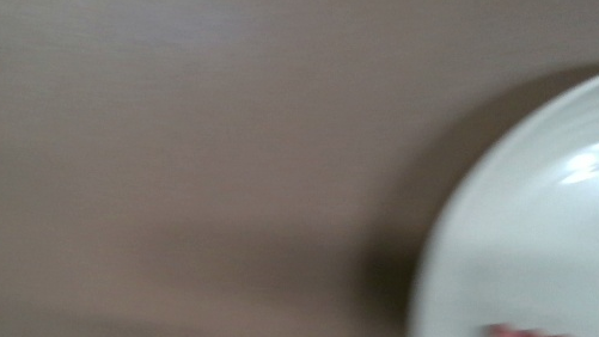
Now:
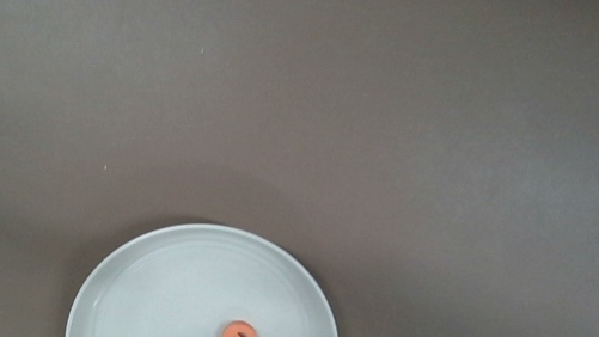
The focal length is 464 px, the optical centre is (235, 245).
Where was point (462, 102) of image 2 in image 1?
out of view
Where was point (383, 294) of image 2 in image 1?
out of view
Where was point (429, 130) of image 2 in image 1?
out of view
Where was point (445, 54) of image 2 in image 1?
out of view
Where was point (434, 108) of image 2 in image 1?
out of view
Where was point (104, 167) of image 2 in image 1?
out of view
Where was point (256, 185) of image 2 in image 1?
out of view
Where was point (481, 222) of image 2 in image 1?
out of view
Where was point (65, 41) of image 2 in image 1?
out of view
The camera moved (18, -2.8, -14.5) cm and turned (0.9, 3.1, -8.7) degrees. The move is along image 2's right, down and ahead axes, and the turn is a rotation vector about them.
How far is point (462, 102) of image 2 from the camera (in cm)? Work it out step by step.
Match in image 1: out of view, so can't triangulate
Depth ≈ 31.9 cm
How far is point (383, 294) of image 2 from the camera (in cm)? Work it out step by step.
Match in image 1: out of view, so can't triangulate
Depth ≈ 35.0 cm
